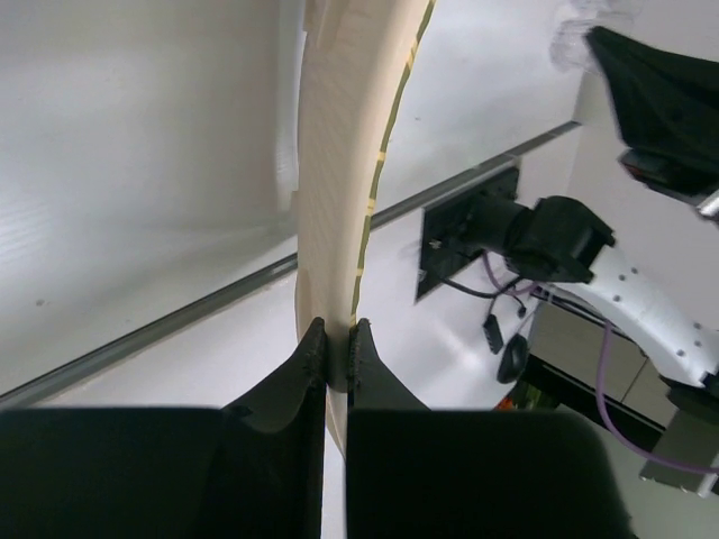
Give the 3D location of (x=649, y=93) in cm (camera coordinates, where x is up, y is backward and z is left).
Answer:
(10.1, -24.5, -16.3)

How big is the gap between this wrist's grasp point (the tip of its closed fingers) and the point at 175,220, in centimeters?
17.6

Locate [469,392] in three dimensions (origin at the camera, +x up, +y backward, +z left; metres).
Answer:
(-0.221, -0.818, -0.203)

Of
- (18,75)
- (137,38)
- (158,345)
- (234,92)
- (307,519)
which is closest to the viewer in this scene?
(307,519)

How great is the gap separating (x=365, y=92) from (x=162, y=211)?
0.211m

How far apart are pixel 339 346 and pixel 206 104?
0.209 m

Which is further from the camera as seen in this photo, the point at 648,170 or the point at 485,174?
the point at 485,174

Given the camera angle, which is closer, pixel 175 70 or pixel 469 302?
pixel 175 70

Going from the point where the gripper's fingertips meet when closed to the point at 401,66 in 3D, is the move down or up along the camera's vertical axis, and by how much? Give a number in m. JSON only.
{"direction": "up", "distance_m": 0.060}

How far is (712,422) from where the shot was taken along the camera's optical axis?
1.596 ft

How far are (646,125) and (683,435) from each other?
842 millimetres

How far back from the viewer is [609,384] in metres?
2.998

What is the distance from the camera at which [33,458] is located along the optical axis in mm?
32

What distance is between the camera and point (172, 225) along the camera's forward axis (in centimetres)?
27.8

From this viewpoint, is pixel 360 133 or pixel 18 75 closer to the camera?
pixel 360 133

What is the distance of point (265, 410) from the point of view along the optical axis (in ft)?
0.243

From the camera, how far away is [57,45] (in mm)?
202

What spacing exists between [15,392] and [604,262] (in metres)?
0.497

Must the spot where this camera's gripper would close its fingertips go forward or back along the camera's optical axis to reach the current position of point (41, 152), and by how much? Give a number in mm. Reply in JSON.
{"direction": "forward", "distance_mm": 64}

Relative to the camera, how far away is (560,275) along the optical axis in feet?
1.468

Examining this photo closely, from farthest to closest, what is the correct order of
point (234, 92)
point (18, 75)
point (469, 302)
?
point (469, 302) > point (234, 92) > point (18, 75)

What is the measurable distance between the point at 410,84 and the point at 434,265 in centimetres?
21.2

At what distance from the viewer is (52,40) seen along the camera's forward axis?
7.87 inches

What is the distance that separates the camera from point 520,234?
47.1 cm

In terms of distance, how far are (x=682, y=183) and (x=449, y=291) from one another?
34.6 cm

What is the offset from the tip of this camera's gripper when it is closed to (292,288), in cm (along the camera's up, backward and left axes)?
(0.5, -22.0, 5.0)

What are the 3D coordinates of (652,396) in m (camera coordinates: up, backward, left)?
(-0.802, -2.839, -1.903)
